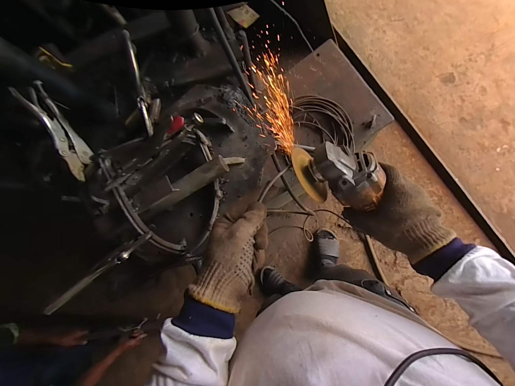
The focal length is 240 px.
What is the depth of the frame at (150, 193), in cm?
40.7
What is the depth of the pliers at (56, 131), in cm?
37.8
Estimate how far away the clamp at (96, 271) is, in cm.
35.2
